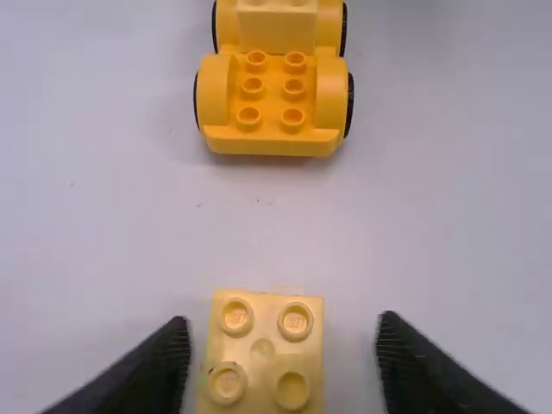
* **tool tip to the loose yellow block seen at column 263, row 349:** 0.9 centimetres.
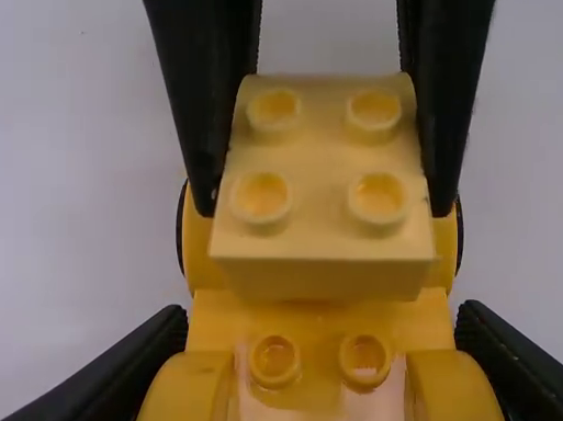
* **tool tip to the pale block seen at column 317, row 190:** 3.9 centimetres.
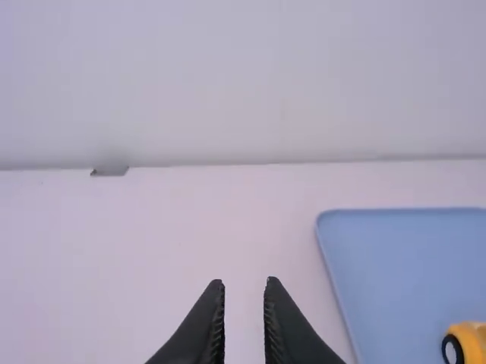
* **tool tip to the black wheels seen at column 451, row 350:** 26.3 centimetres.
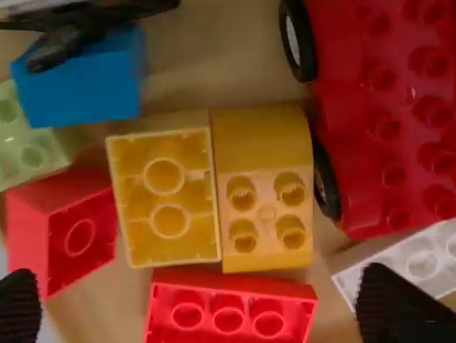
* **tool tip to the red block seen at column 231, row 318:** 8.7 centimetres.
